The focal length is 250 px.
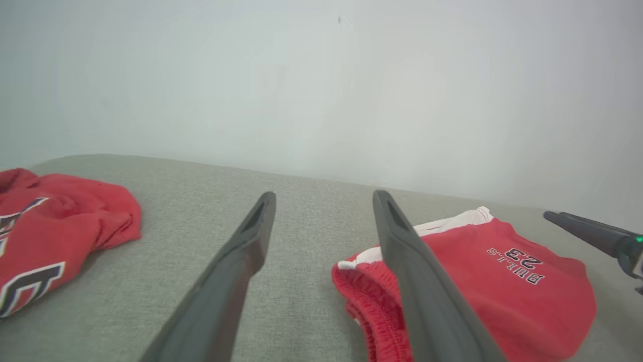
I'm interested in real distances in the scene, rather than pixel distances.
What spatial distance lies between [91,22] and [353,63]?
0.452 m

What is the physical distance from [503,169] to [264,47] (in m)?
0.633

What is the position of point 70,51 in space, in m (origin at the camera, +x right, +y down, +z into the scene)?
(-0.434, -0.244, 0.391)

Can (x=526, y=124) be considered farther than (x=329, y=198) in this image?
Yes

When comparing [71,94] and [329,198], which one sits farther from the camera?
[71,94]

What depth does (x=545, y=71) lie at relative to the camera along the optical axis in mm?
504

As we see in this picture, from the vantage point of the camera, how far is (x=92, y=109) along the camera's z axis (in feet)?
1.446

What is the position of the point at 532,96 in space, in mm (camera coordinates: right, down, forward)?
(475, -216, 528)

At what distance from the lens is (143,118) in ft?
1.511

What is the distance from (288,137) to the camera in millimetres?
511

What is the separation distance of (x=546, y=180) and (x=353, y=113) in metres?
0.591

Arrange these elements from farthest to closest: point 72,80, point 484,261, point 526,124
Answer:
point 526,124 → point 72,80 → point 484,261

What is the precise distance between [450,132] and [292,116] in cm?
35.8

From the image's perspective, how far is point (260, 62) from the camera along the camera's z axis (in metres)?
0.439

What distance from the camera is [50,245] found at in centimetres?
16.1

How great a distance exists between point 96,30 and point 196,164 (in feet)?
0.958

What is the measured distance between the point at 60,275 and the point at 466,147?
2.260 ft

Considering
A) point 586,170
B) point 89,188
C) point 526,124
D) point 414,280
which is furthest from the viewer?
point 586,170

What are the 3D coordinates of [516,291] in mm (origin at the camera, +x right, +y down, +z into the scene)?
(206, 106, 249)

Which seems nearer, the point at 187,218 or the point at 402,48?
the point at 187,218

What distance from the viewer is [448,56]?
46.9cm

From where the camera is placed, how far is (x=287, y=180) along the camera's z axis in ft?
1.235

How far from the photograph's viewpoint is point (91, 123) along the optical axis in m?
0.452
